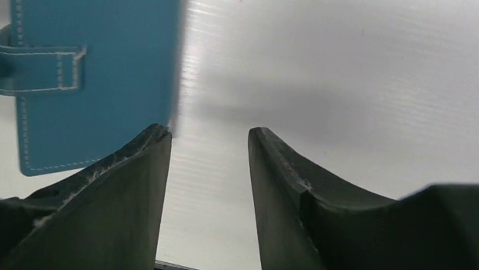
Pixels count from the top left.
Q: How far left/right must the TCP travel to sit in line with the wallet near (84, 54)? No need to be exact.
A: Left by 6 cm.
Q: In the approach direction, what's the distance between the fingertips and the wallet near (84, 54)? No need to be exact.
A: 3 cm.
